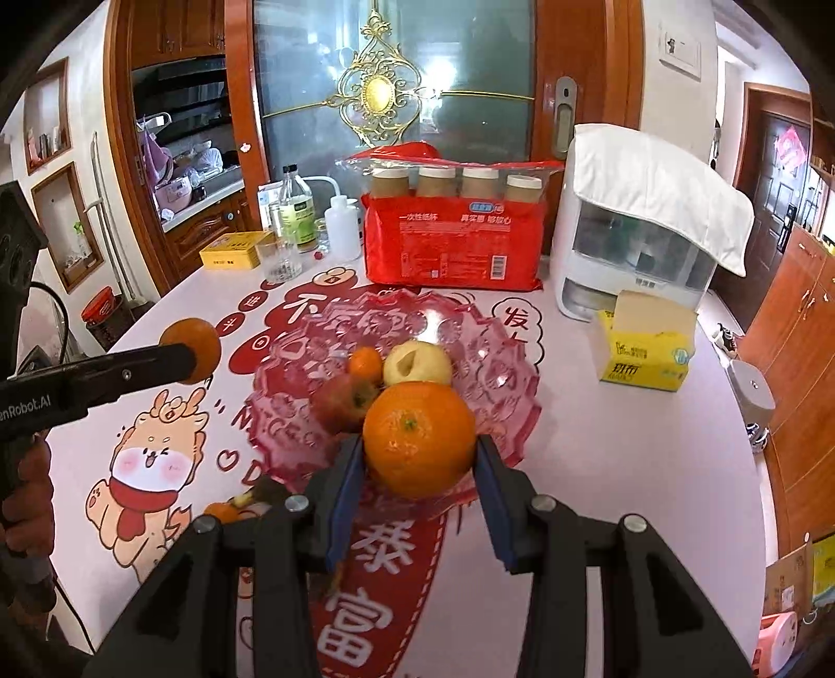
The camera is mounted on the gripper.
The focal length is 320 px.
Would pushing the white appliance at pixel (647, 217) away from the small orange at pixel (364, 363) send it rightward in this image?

yes

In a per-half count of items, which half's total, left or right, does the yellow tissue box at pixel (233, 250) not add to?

right

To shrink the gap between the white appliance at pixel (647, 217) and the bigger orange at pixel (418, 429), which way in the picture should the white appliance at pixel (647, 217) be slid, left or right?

left

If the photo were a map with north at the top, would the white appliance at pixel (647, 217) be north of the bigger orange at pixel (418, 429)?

yes

